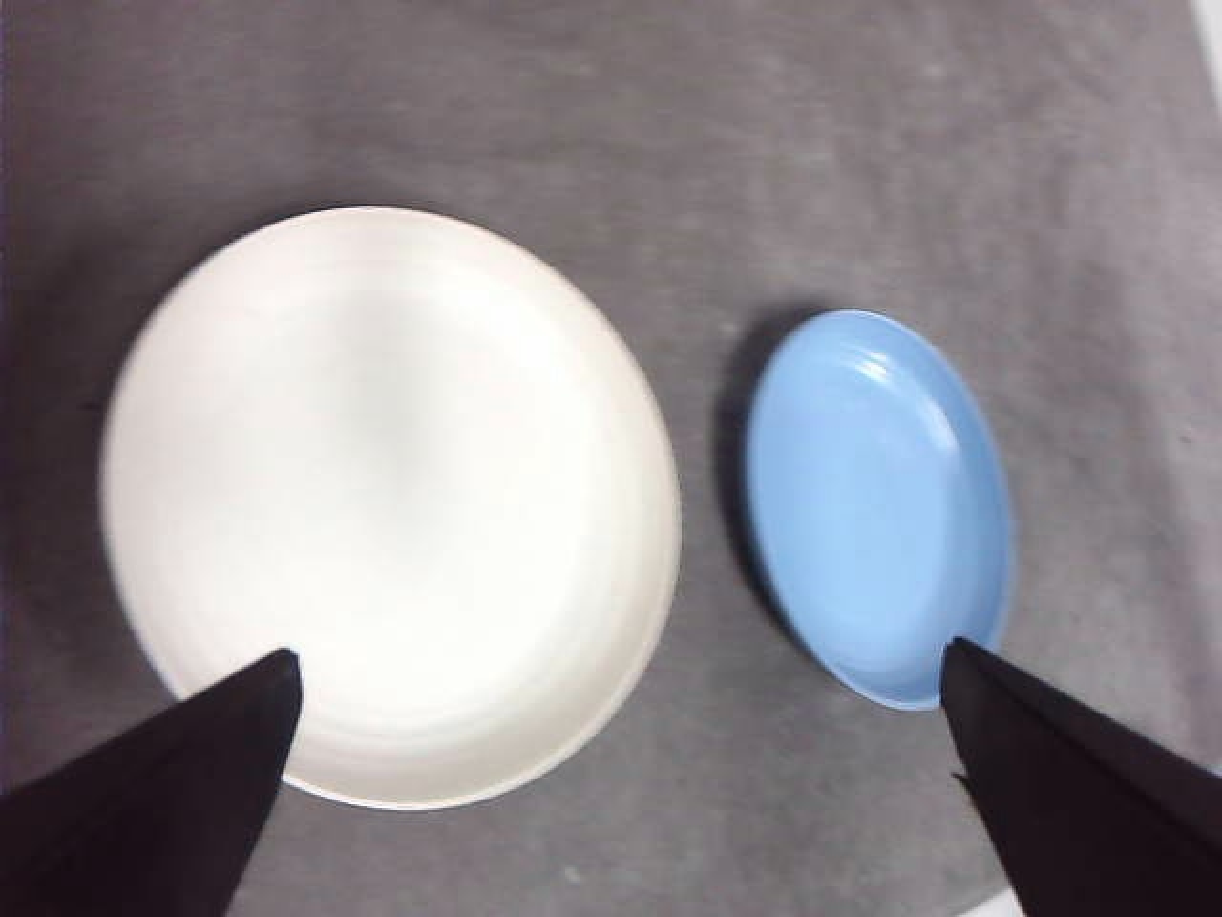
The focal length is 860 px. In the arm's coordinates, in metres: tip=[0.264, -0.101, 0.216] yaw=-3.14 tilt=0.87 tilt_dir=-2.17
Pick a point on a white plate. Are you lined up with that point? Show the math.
White plate: pixel (390, 503)
Going straight down, the gripper lands at: (284, 718)
Error right in the picture ≈ 0.026 m
Error up in the picture ≈ 0.074 m
Picture right, in the arm's axes = (cos(yaw), sin(yaw)) = (cos(-3.14), sin(-3.14)) = (-1.000, -0.002)
Picture up, in the arm's axes = (-sin(yaw), cos(yaw)) = (0.002, -1.000)
Move = error right · picture right + error up · picture up = 0.026 · (-1.000, -0.002) + 0.074 · (0.002, -1.000) = (-0.026, -0.074) m
Target = tip + move = (0.264, -0.101) + (-0.026, -0.074) = (0.238, -0.175) m
Distance to move = √((-0.026)² + (-0.074)²) = 0.078 m
Lined up (within 0.02 m)? 0.078 ≥ 0.02, so no
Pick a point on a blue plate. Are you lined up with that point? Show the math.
Blue plate: pixel (875, 507)
Going straight down, the gripper lands at: (284, 718)
Error right in the picture ≈ 0.281 m
Error up in the picture ≈ 0.110 m
Picture right, in the arm's axes = (cos(yaw), sin(yaw)) = (cos(-3.14), sin(-3.14)) = (-1.000, -0.002)
Picture up, in the arm's axes = (-sin(yaw), cos(yaw)) = (0.002, -1.000)
Move = error right · picture right + error up · picture up = 0.281 · (-1.000, -0.002) + 0.110 · (0.002, -1.000) = (-0.281, -0.111) m
Target = tip + move = (0.264, -0.101) + (-0.281, -0.111) = (-0.017, -0.212) m
Distance to move = √((-0.281)² + (-0.111)²) = 0.302 m
Lined up (within 0.02 m)? 0.302 ≥ 0.02, so no
